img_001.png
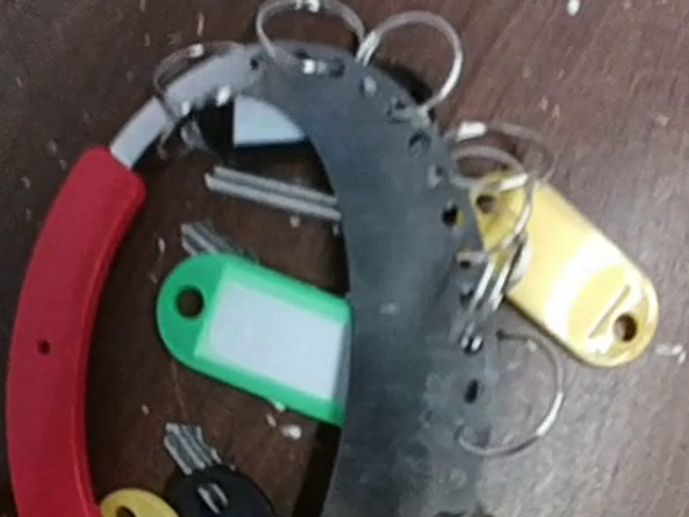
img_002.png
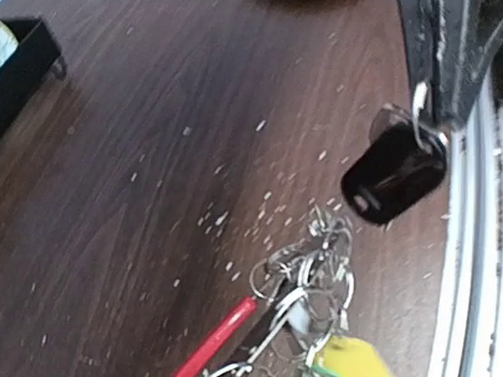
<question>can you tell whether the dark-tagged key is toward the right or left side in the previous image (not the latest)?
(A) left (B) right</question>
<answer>(A)</answer>
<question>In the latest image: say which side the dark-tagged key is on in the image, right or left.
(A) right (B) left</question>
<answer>(A)</answer>
